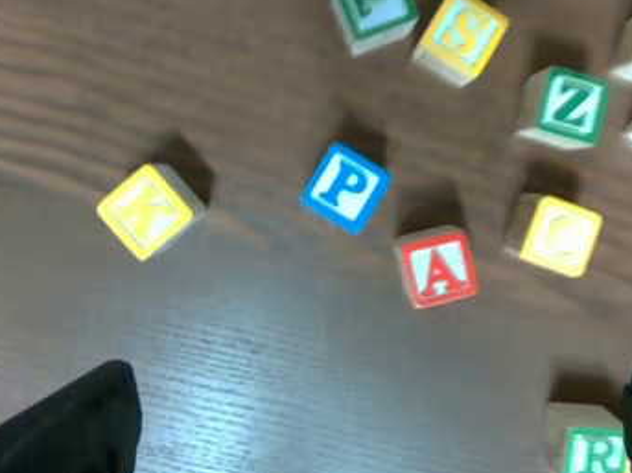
**After a left-right flip of the image, is the blue block at pixel (349, 183) to the left or right of the yellow block at pixel (566, 227)?
(a) right
(b) left**
(a) right

**Suppose the picture is spun 180°: on which side of the blue block at pixel (349, 183) does the yellow block at pixel (566, 227) land, right or left?
(a) left
(b) right**
(a) left

